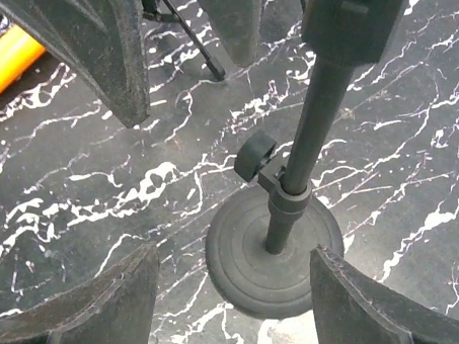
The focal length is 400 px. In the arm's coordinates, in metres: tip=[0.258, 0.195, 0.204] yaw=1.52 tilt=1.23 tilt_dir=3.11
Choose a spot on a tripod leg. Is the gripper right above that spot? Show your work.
Tripod leg: pixel (215, 68)
Where the gripper would land: (246, 308)
Offset right in the image ≈ -0.029 m
Offset up in the image ≈ 0.231 m
Image right, in the arm's axes = (cos(yaw), sin(yaw)) = (cos(1.52), sin(1.52)) = (0.051, 0.999)
Image up, in the arm's axes = (-sin(yaw), cos(yaw)) = (-0.999, 0.051)
Move = offset right × image right + offset up × image up = -0.029 × (0.051, 0.999) + 0.231 × (-0.999, 0.051) = (-0.232, -0.017) m
Target = tip + move = (0.258, 0.195) + (-0.232, -0.017) = (0.026, 0.178) m
Length of the move = √((-0.232)² + (-0.017)²) = 0.233 m
Lined up (within 0.02 m)? 0.233 ≥ 0.02, so no
